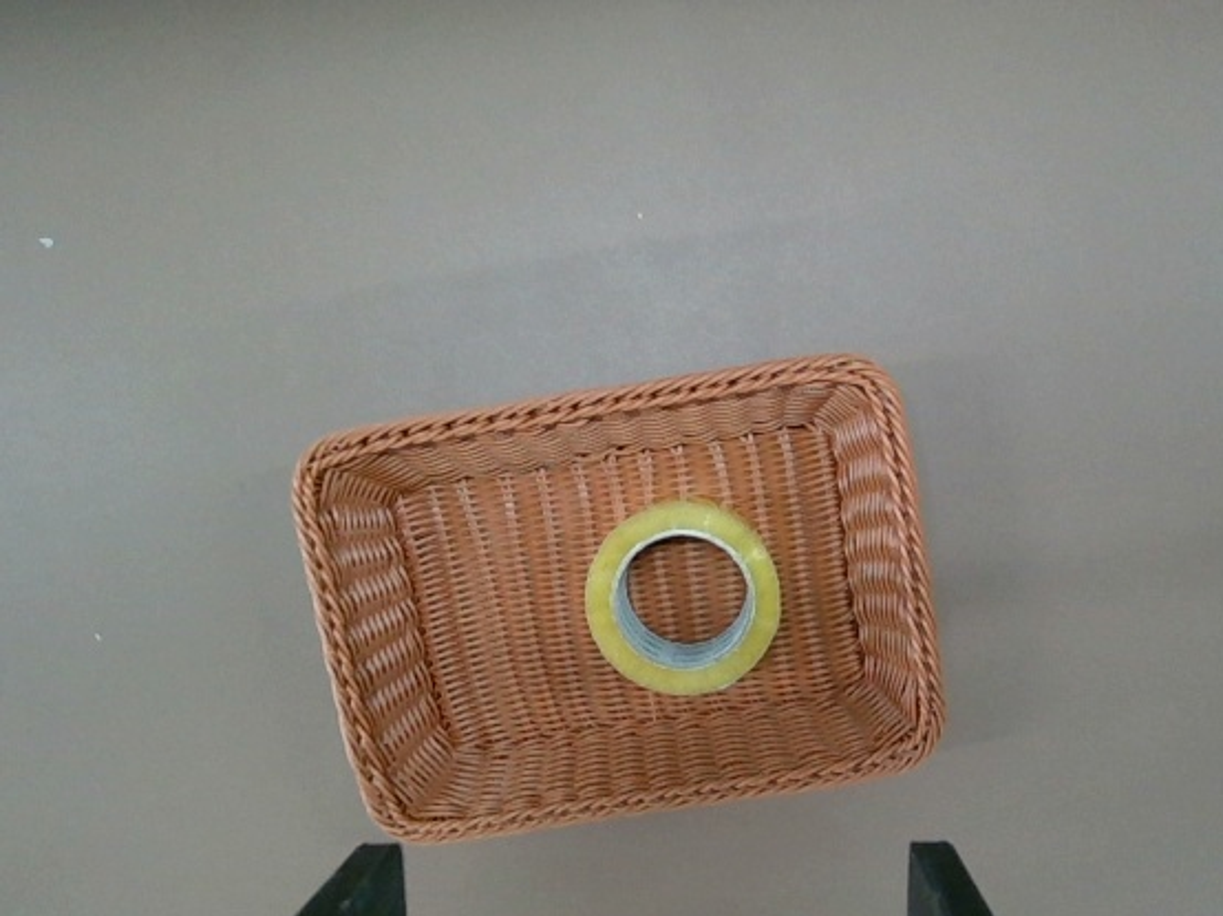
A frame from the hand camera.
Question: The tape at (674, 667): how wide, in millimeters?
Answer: 111 millimeters.

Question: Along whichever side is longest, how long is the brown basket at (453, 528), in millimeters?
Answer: 343 millimeters.

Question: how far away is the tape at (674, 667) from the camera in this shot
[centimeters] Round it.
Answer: 50 centimeters.

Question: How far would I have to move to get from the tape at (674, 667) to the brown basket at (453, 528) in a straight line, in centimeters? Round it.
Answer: 16 centimeters.

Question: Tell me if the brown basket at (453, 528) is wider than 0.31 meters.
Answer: No.

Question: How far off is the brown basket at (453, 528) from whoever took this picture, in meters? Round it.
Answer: 0.53 meters.

